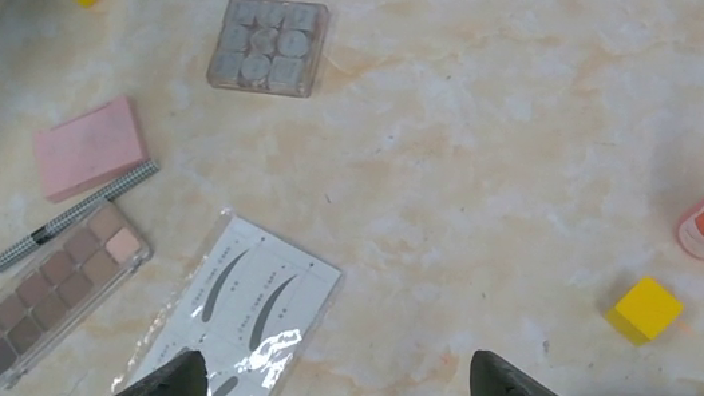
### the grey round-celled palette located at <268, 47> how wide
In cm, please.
7.1

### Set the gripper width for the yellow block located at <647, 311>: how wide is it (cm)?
3.2

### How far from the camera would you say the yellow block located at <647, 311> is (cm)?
29.6

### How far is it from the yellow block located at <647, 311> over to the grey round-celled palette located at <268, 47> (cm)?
28.3

